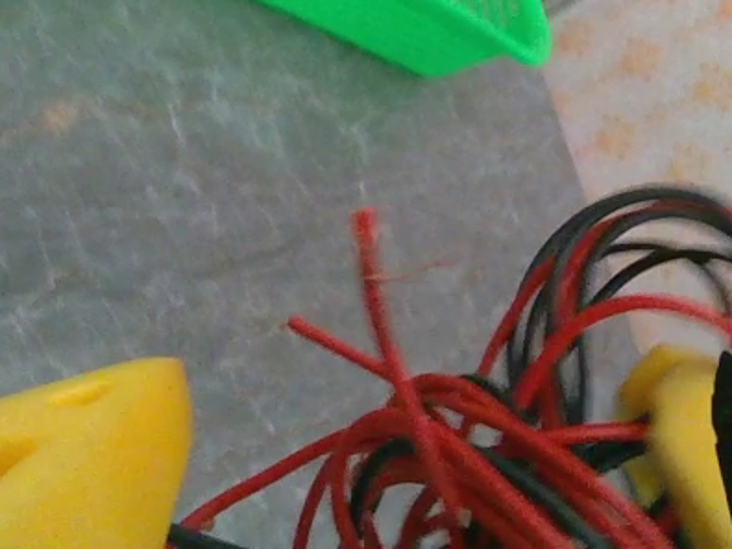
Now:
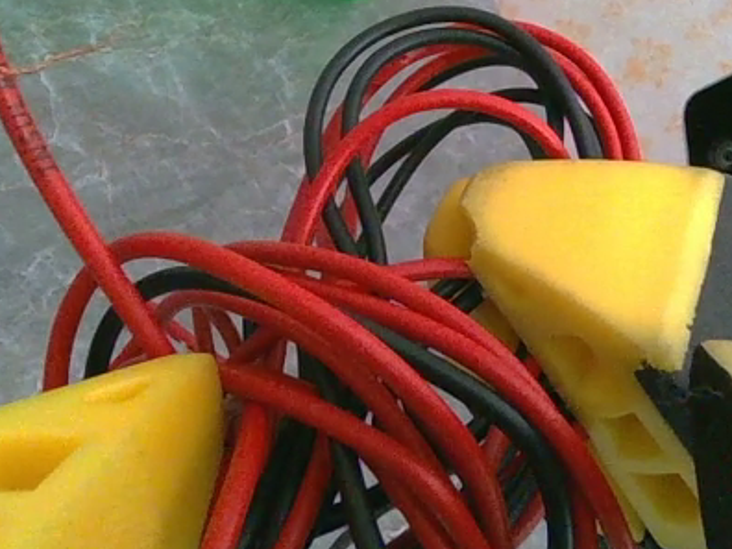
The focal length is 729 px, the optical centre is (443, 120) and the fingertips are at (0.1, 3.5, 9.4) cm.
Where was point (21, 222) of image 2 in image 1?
[147, 247]
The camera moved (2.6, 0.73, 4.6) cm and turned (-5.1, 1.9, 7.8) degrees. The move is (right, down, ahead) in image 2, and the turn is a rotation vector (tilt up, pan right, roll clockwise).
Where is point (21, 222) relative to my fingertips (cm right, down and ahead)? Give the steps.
Same point in image 1: (147, 247)
Lens distortion: small
With the camera's turn undone = (147, 247) rotated by (5.1, -1.9, -7.8) degrees = (139, 223)
Parallax in x = 139 − 21 = 118 px
Pixels from centre = 139 − 443 = -304 px
Depth = (focal length × move right − pixels from centre × move ahead) ÷ parallax = (729 × 2.6 − (-304) × 4.6) ÷ 118 = (1895.4 − (-1398.4)) ÷ 118 = 3293.8 ÷ 118 = 27.9 cm
Right of the camera ≈ -16.3 cm
Down from the camera ≈ 4.0 cm
From the fingertips = (right, down, depth) − fingertips = (-16.3, 4.0, 27.9) − (0.1, 3.5, 9.4) = (-16.4, 0.5, 18.5) cm
Is that point where the fingertips would close? no
